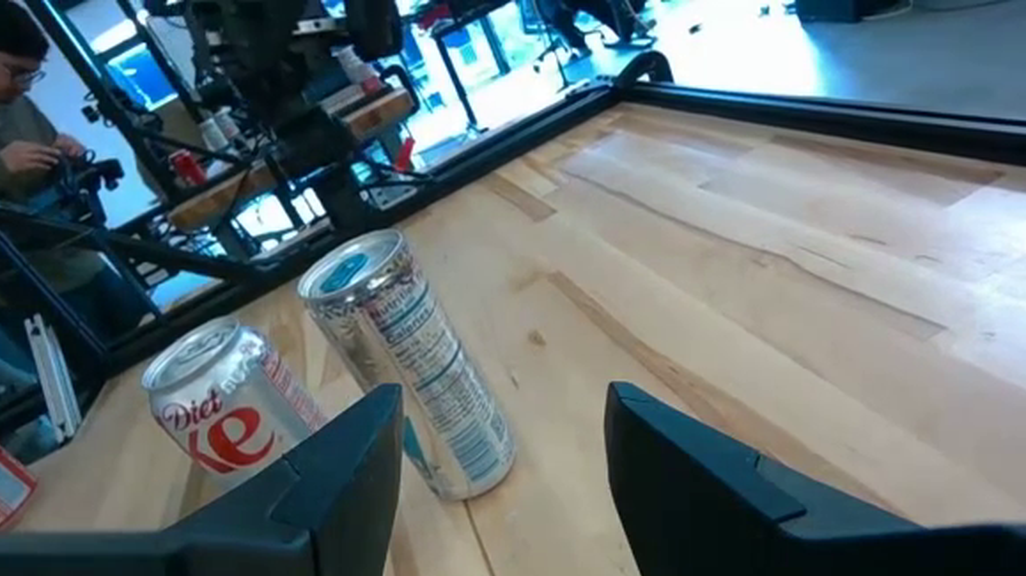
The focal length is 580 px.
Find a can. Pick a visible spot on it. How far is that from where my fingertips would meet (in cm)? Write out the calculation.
Where the fingertips would meet: at (520, 417), depth ≈ 10.9 cm
Can: at (374, 307), depth ≈ 23.8 cm
Forward = object depth − fingertip depth = 23.8 − 10.9 = 12.9 cm
Right of the fingertips ≈ -4.7 cm
Down from the fingertips ≈ -2.3 cm
Distance = √(forward² + right² + down²) = √(12.9² + (-4.7)² + (-2.3)²) = 13.9 cm
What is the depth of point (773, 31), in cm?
321.8
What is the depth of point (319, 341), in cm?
53.6
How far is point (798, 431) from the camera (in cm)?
25.1
